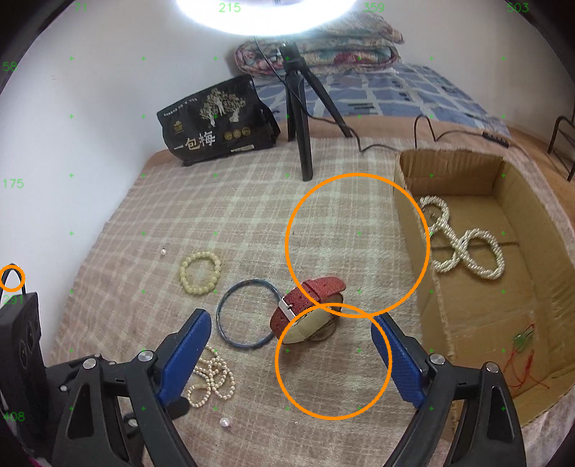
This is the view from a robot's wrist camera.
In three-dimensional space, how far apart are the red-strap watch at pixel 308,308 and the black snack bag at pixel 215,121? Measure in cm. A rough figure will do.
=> 38
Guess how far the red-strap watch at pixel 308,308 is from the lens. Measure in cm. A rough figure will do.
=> 14
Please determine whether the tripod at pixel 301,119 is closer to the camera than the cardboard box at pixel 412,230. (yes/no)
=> no
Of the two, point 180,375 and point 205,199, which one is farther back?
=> point 205,199
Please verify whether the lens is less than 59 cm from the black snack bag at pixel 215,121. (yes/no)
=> yes
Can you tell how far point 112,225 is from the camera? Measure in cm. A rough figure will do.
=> 39
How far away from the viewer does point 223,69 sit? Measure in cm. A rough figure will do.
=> 73
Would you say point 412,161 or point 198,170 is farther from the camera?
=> point 198,170
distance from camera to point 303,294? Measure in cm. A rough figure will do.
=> 15
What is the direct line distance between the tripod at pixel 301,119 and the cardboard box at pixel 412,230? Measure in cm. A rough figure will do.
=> 21
